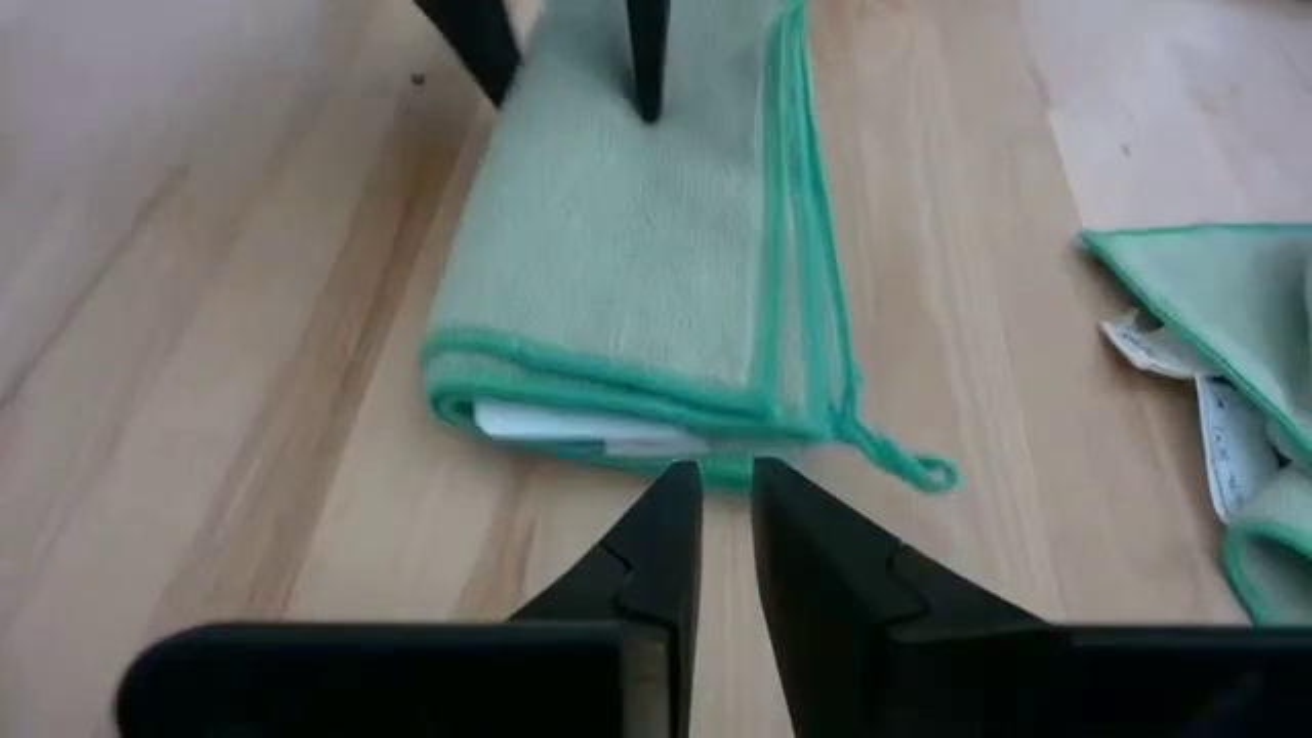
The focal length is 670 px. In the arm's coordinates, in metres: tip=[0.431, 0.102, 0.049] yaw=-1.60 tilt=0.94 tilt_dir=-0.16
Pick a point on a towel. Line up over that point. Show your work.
Towel: pixel (640, 306)
Spot straight below the gripper: (662, 577)
Offset right in the image ≈ -0.011 m
Offset up in the image ≈ 0.057 m
Image right, in the arm's axes = (cos(yaw), sin(yaw)) = (cos(-1.60), sin(-1.60)) = (-0.029, -1.000)
Image up, in the arm's axes = (-sin(yaw), cos(yaw)) = (1.000, -0.029)
Move = offset right × image right + offset up × image up = -0.011 × (-0.029, -1.000) + 0.057 × (1.000, -0.029) = (0.057, 0.009) m
New position = tip + move = (0.431, 0.102) + (0.057, 0.009) = (0.488, 0.111) m
Length of the move = √(0.057² + 0.009²) = 0.058 m
Lined up to begin with (within 0.02 m)? 0.058 ≥ 0.02, so no
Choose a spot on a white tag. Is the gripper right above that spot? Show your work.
White tag: pixel (1241, 458)
Spot straight below the gripper: (662, 577)
Offset right in the image ≈ 0.182 m
Offset up in the image ≈ 0.045 m
Image right, in the arm's axes = (cos(yaw), sin(yaw)) = (cos(-1.60), sin(-1.60)) = (-0.029, -1.000)
Image up, in the arm's axes = (-sin(yaw), cos(yaw)) = (1.000, -0.029)
Move = offset right × image right + offset up × image up = 0.182 × (-0.029, -1.000) + 0.045 × (1.000, -0.029) = (0.040, -0.183) m
New position = tip + move = (0.431, 0.102) + (0.040, -0.183) = (0.471, -0.081) m
Length of the move = √(0.040² + (-0.183)²) = 0.187 m
Lined up (within 0.02 m)? 0.187 ≥ 0.02, so no
